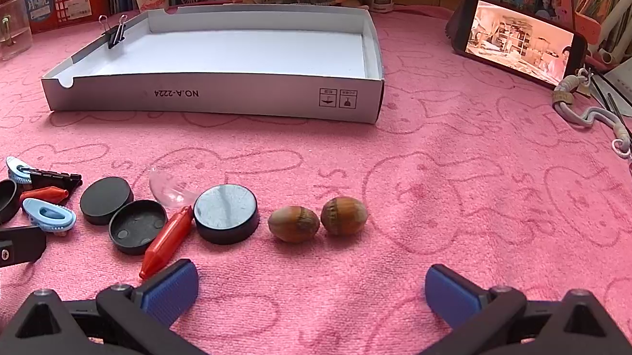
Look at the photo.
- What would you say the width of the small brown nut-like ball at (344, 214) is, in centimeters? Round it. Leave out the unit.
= 2
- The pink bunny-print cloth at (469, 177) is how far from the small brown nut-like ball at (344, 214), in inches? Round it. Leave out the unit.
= 4
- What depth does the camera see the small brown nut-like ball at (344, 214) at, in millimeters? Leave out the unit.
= 171
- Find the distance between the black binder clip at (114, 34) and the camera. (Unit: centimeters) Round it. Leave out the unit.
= 35
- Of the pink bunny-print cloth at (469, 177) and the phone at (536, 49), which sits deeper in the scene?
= phone
